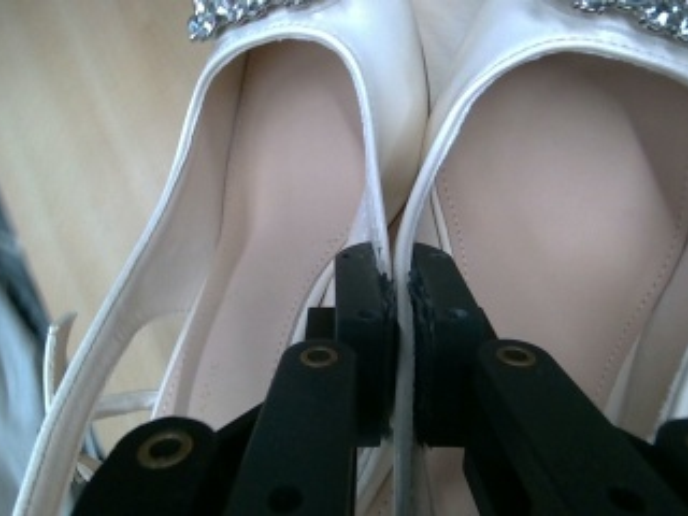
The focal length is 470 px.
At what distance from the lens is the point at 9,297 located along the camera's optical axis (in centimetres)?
27.0

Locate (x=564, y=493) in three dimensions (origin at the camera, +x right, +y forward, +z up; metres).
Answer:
(0.023, 0.047, -0.024)

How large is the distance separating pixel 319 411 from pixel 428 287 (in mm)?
35

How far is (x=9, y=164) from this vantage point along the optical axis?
0.267 meters

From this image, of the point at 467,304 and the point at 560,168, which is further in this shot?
the point at 560,168

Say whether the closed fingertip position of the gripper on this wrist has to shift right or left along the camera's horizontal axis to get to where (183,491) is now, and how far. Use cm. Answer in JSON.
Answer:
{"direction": "left", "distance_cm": 2.9}

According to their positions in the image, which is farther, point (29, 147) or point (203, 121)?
point (29, 147)

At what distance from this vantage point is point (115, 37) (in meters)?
0.249

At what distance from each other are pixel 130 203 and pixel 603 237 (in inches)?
8.58

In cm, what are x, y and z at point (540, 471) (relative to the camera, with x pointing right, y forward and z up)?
(2.2, 5.1, -2.4)

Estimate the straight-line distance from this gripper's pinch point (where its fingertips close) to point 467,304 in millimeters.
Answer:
33

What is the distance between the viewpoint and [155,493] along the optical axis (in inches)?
2.06

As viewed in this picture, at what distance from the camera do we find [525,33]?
10.8 centimetres

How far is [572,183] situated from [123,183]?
214 millimetres

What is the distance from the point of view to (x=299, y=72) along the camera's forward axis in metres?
0.151

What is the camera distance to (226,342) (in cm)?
16.9

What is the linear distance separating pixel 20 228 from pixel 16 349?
69 mm

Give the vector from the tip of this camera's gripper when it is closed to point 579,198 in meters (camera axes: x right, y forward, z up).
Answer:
(0.057, 0.021, 0.026)

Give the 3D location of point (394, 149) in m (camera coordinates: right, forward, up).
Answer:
(0.014, 0.127, 0.029)

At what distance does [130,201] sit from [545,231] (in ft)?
0.663

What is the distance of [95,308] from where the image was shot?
247mm

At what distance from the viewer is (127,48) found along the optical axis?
0.246m

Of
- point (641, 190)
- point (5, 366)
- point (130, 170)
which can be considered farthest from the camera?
point (5, 366)

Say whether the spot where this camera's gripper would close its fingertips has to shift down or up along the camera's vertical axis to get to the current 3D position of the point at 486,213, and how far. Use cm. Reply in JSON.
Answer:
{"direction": "up", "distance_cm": 2.3}

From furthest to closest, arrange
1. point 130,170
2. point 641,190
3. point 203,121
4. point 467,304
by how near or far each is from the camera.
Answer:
point 130,170, point 203,121, point 641,190, point 467,304

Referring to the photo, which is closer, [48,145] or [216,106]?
[216,106]
